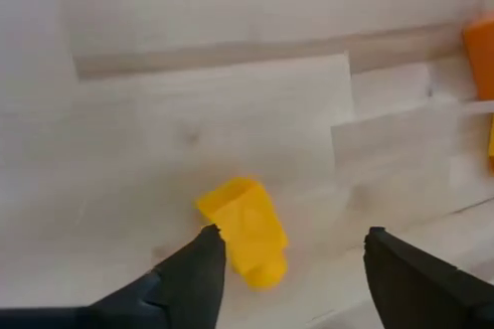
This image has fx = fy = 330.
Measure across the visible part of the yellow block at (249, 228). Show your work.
Real size ≈ 6.0 cm
Edges: (223, 185), (280, 279)
Size in pixels = sqrt((280 - 223)^2 + (279 - 185)^2) = 110 px
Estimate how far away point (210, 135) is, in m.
0.18
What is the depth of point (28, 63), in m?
0.14
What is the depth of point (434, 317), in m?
0.07
